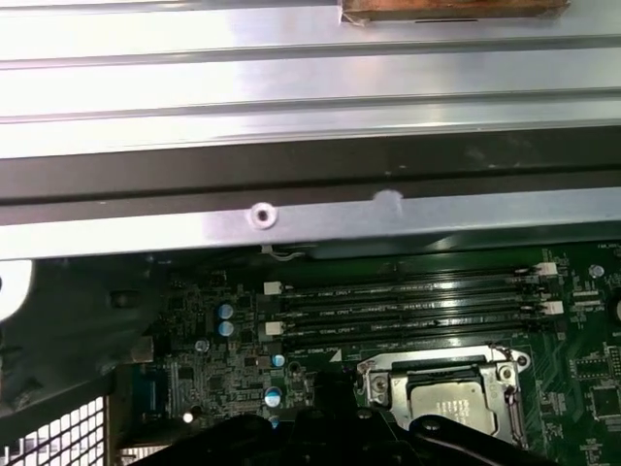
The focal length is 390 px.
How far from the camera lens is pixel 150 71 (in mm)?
248

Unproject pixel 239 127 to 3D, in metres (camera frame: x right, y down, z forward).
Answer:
(-0.045, -0.071, 0.245)

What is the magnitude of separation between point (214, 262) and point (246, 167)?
136 mm

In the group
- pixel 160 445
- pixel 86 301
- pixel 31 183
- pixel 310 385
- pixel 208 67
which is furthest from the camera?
pixel 208 67

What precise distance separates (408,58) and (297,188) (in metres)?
0.232

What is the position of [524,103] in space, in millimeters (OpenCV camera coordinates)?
(146, -91, 258)

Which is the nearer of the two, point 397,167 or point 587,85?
point 397,167

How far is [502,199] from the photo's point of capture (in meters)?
0.072

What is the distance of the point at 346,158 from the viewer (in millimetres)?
71

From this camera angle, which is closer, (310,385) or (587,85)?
(310,385)

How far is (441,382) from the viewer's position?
20.5 cm

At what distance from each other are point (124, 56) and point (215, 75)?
0.200 feet

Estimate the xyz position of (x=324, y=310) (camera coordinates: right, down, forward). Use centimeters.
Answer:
(0.9, 4.0, 21.5)

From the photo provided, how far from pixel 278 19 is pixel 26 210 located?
9.33 inches

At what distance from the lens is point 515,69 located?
26.2 cm

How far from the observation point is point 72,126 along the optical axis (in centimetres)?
24.1

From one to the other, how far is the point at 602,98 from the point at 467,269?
0.530 feet

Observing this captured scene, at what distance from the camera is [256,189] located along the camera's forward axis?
0.233ft

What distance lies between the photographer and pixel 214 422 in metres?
0.206

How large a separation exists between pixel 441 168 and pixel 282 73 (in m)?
0.208

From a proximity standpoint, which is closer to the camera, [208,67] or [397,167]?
[397,167]

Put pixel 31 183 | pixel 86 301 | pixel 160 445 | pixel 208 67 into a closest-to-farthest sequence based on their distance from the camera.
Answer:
pixel 31 183, pixel 86 301, pixel 160 445, pixel 208 67

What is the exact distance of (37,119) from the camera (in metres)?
0.241
